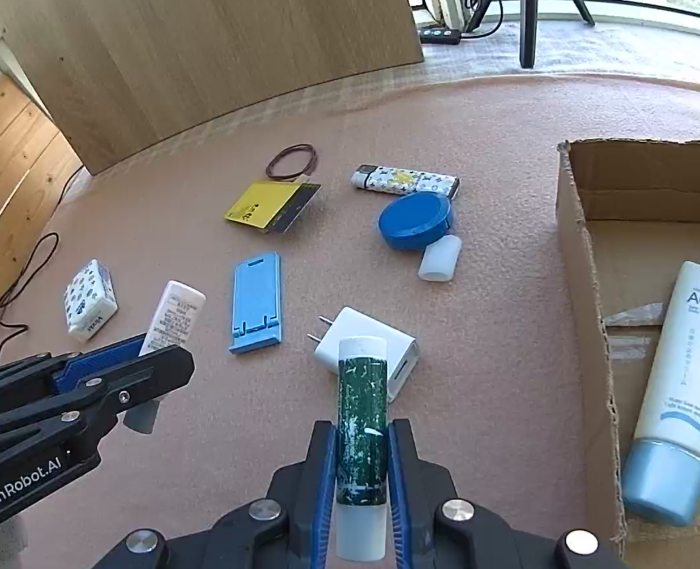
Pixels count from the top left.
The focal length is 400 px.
The bottle at (176, 313) and the dark green stick at (360, 385) are 10cm apart.
Comparing the bottle at (176, 313) with the patterned lighter at (404, 180), the object at greater depth is the patterned lighter.
From the lens, the yellow card at (266, 205) is about 32cm away.
The range from the camera to the dark green stick at (360, 385) is 11cm.
Weighing the box at (586, 266) against the wooden board at (202, 6) for camera distance, the nearer is the box.
In camera coordinates, the small white cap at (439, 258) has a depth of 24cm.
Relative to the camera, the blue round tin at (414, 221) sits at a depth of 25cm.
